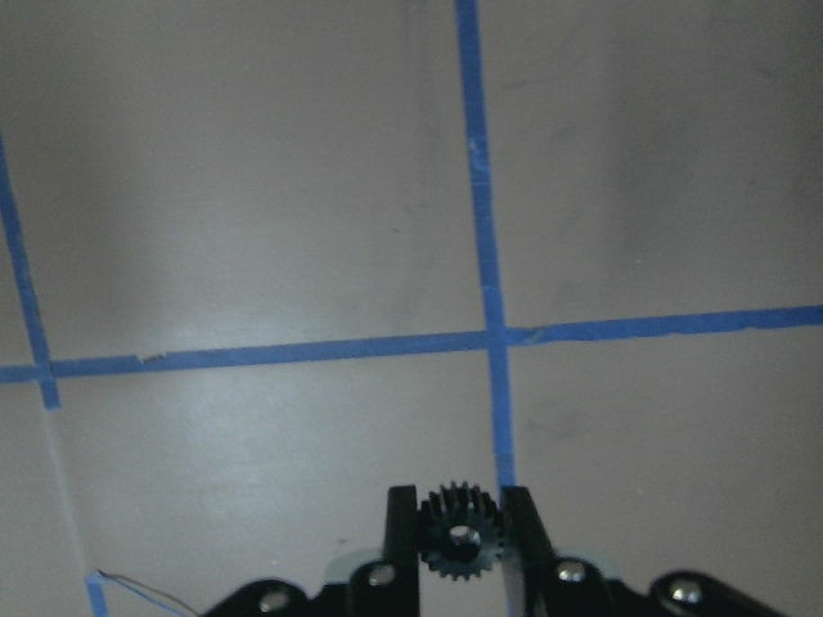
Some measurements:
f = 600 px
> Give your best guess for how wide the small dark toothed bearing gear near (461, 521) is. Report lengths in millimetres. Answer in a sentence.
The span of the small dark toothed bearing gear near (461, 521) from edge to edge is 18 mm.
